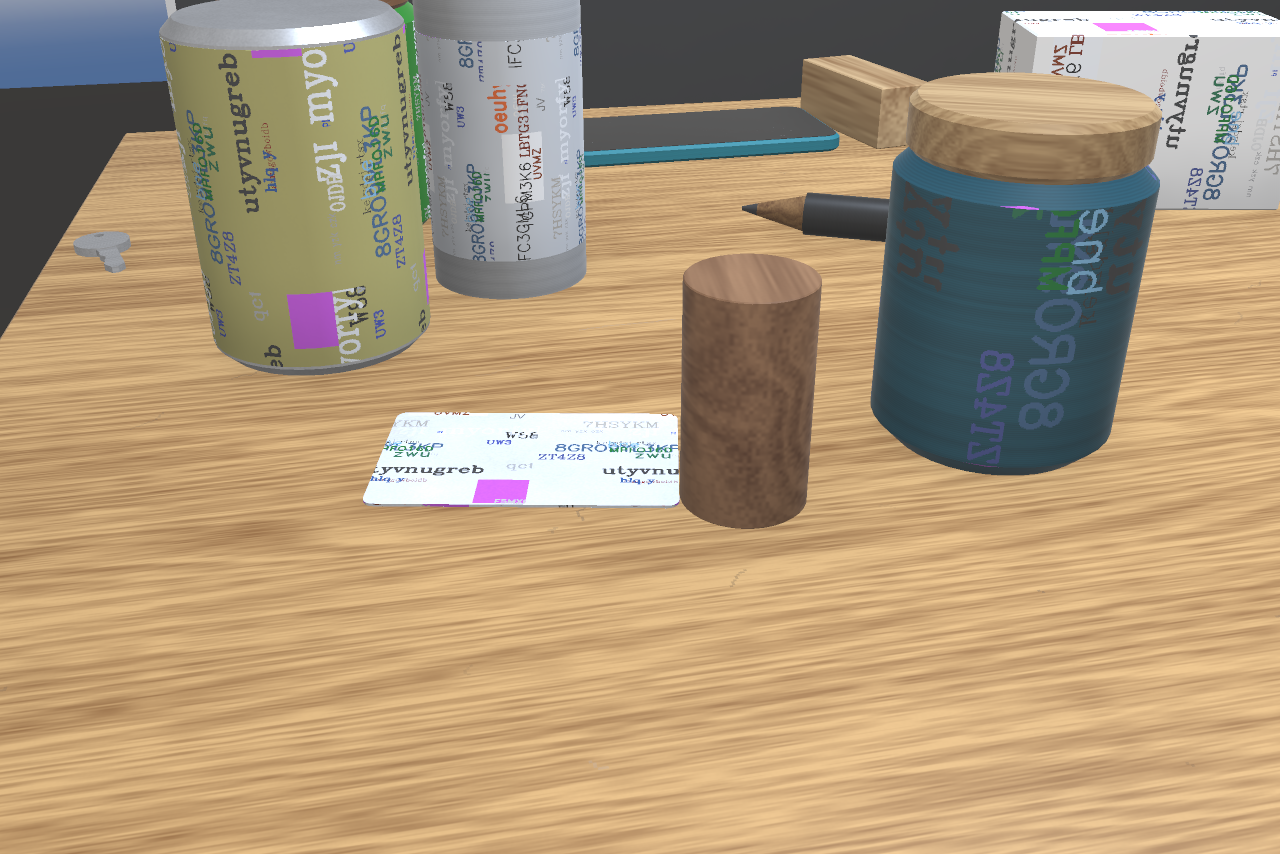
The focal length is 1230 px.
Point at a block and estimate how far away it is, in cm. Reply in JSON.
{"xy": [858, 98], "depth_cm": 65.6}
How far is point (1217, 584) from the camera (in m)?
0.298
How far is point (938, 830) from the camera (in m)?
0.229
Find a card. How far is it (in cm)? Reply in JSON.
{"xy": [528, 461], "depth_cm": 35.1}
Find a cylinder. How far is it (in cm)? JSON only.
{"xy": [747, 388], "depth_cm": 30.2}
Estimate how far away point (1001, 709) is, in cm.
25.9
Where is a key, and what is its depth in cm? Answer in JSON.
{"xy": [104, 248], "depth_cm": 50.5}
